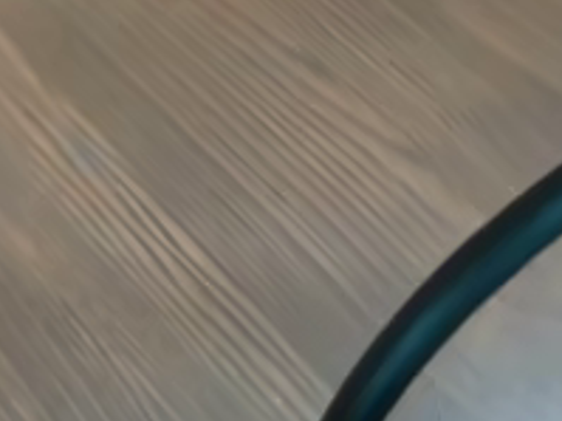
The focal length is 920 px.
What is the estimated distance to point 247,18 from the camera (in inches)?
21.41

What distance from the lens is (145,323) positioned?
491 mm

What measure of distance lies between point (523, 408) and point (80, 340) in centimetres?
23.1

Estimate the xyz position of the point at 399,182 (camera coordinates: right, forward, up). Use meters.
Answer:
(0.066, 0.506, 0.016)

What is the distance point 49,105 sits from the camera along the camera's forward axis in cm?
53.4

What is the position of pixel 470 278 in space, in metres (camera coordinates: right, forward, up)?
(0.019, 0.094, -0.007)

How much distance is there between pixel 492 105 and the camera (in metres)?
0.52

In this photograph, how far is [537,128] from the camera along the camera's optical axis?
1.677 feet

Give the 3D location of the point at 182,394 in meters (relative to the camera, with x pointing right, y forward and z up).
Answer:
(-0.050, 0.478, -0.094)

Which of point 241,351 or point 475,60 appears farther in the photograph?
point 475,60

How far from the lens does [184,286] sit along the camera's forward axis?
1.627ft

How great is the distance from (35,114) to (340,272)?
0.20 meters

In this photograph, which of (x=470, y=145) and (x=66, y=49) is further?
(x=66, y=49)

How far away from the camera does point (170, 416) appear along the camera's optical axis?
475 mm

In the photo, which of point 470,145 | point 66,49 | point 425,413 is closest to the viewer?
point 425,413

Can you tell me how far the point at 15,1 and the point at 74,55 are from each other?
2.18 inches

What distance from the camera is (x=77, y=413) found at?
0.48 metres

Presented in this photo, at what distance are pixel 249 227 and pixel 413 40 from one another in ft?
0.48

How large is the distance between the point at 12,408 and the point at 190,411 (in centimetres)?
9.2

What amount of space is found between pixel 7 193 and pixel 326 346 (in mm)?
198

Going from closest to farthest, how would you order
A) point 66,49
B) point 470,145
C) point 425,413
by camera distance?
1. point 425,413
2. point 470,145
3. point 66,49

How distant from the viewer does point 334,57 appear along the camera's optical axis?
53.2 centimetres
